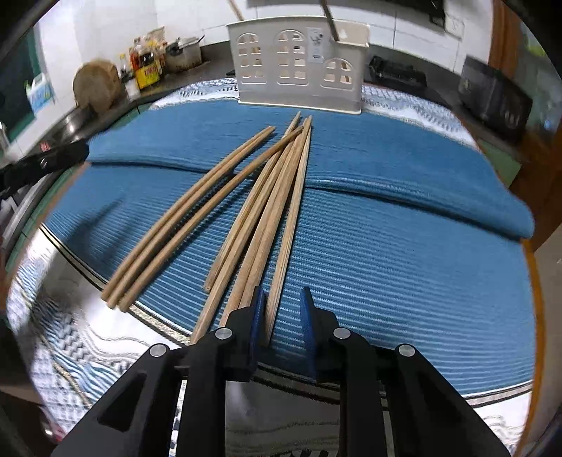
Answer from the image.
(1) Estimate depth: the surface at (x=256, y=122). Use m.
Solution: ~0.246 m
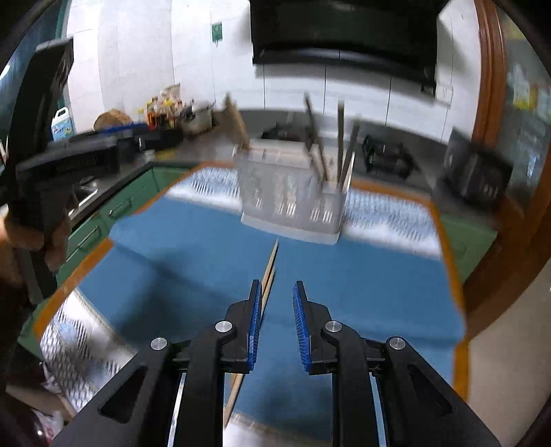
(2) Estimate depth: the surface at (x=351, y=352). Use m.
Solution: ~0.064 m
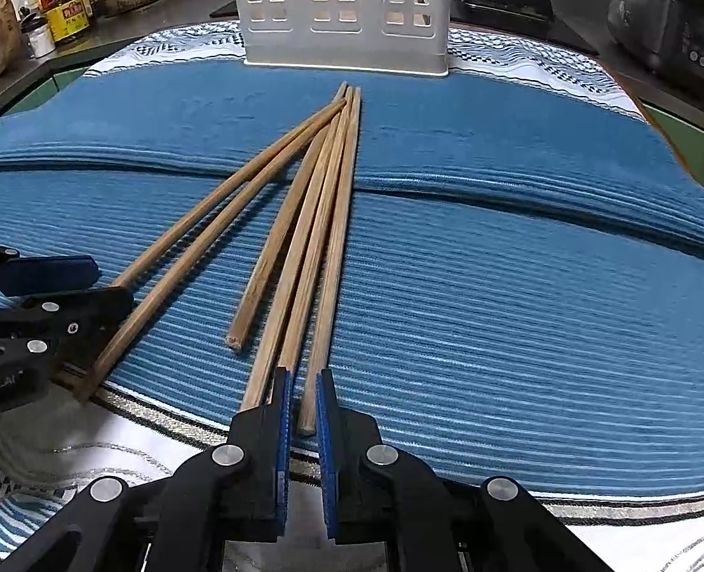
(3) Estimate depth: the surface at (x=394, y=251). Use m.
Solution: ~0.183 m
